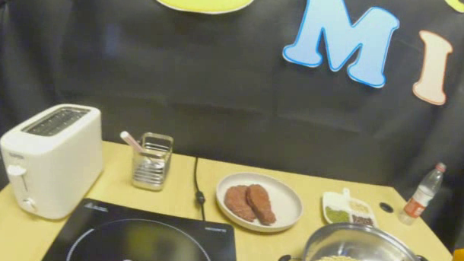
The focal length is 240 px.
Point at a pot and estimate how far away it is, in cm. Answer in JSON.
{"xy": [362, 243], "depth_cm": 44.3}
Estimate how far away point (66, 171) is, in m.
0.37
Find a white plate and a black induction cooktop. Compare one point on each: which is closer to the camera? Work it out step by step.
White plate: pixel (284, 201), depth ≈ 58.8 cm
Black induction cooktop: pixel (119, 244), depth ≈ 31.8 cm
Compare the depths: 31.8 < 58.8
Closer: black induction cooktop
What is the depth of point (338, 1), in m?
0.53
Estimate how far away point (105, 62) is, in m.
0.58
